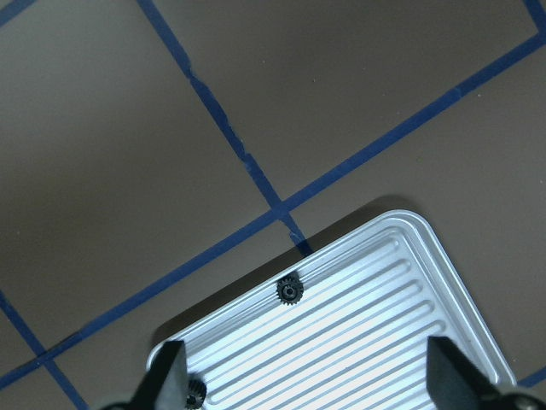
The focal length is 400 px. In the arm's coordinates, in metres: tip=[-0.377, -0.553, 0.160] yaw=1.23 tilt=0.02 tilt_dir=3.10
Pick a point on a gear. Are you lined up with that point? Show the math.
Gear: at (288, 286)
Going straight down, the gripper lands at: (291, 257)
Offset right in the image: about -0.002 m
Offset up in the image: about -0.021 m
Image right, in the arm's axes = (cos(yaw), sin(yaw)) = (cos(1.23), sin(1.23)) = (0.334, 0.942)
Image up, in the arm's axes = (-sin(yaw), cos(yaw)) = (-0.942, 0.334)
Move = offset right * image right + offset up * image up = -0.002 * (0.334, 0.942) + (-0.021) * (-0.942, 0.334) = (0.019, -0.009) m
New position = tip + move = (-0.377, -0.553) + (0.019, -0.009) = (-0.358, -0.562) m
Length of the move = sqrt(0.019^2 + (-0.009)^2) = 0.021 m
Lined up (within 0.02 m)? 0.021 >= 0.02, so no
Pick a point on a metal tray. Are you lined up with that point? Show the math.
Metal tray: at (384, 286)
Going straight down, the gripper lands at: (291, 257)
Offset right in the image: about 0.075 m
Offset up in the image: about -0.024 m
Image right, in the arm's axes = (cos(yaw), sin(yaw)) = (cos(1.23), sin(1.23)) = (0.334, 0.942)
Image up, in the arm's axes = (-sin(yaw), cos(yaw)) = (-0.942, 0.334)
Move = offset right * image right + offset up * image up = 0.075 * (0.334, 0.942) + (-0.024) * (-0.942, 0.334) = (0.048, 0.063) m
New position = tip + move = (-0.377, -0.553) + (0.048, 0.063) = (-0.329, -0.490) m
Length of the move = sqrt(0.048^2 + 0.063^2) = 0.079 m
Lined up (within 0.02 m)? 0.079 >= 0.02, so no
